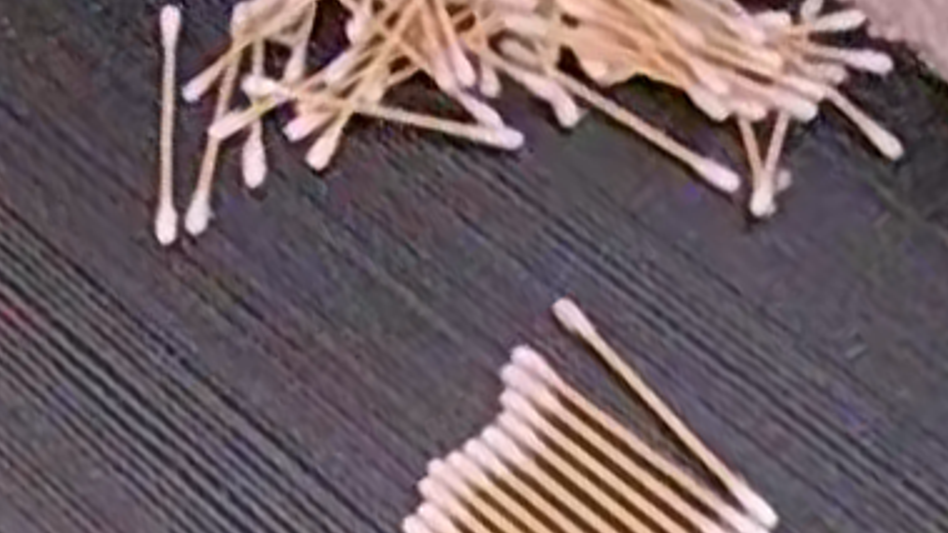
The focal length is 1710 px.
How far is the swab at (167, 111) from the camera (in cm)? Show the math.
Endpoints: (169, 4), (166, 247)
Physical span ~ 6.1 cm
Apparent span = sqrt((169 - 166)**2 + (247 - 4)**2) = 243 px
Distance from the camera = focal length * physical span / apparent span = 1710 * 6.1 / 243 = 42.9 cm
